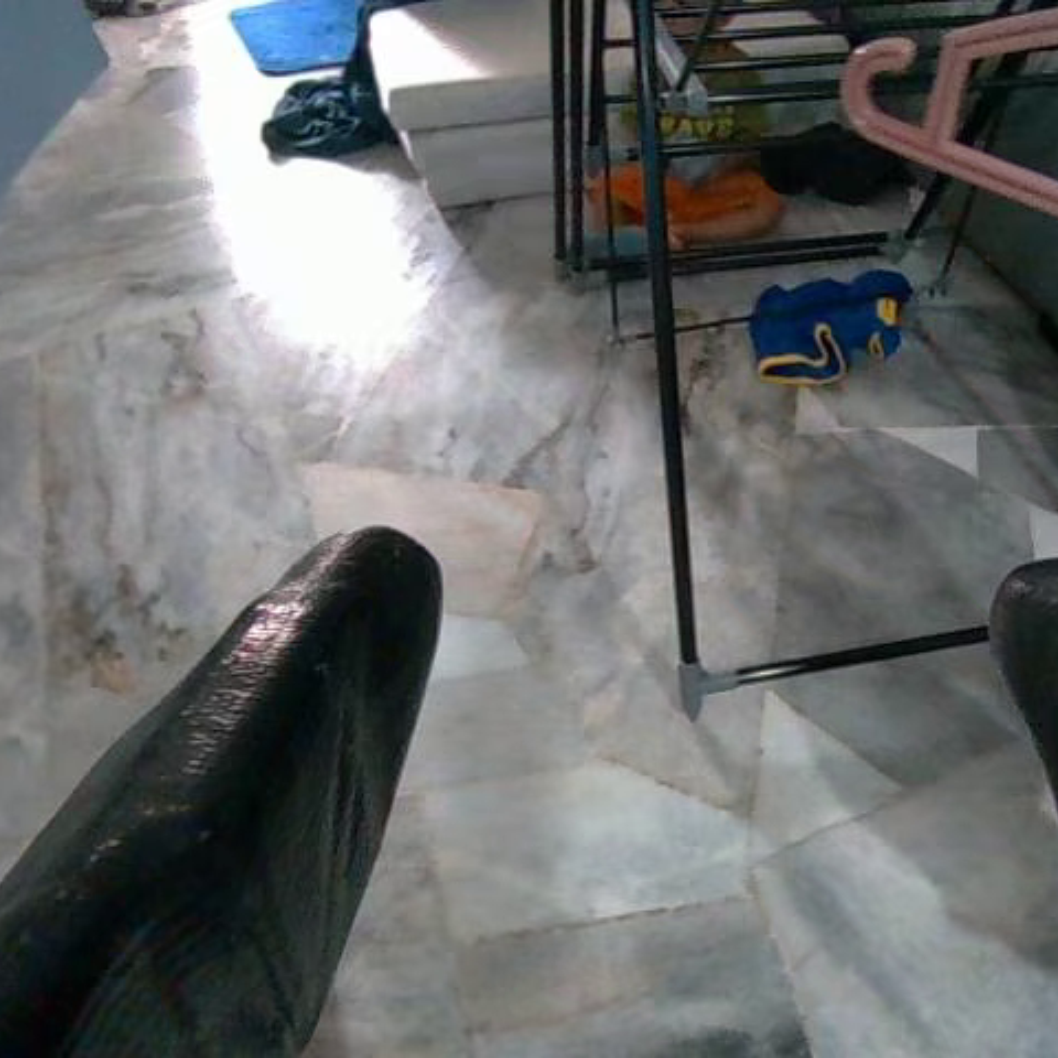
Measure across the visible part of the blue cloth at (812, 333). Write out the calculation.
Real size ≈ 21.4 cm
Edges: (751, 343), (897, 320)
Apparent size = √((897 − 751)² + (343 − 320)²) = 148 px
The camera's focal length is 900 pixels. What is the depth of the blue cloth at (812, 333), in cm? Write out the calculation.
Depth = focal length × real size / apparent size = 900 × 21.4 / 148 = 130.1 cm
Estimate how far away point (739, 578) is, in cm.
102.5
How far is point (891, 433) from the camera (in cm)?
119.3
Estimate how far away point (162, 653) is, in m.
0.946
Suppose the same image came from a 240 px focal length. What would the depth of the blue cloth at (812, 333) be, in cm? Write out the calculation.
Depth = focal length × real size / apparent size = 240 × 21.4 / 148 = 34.7 cm
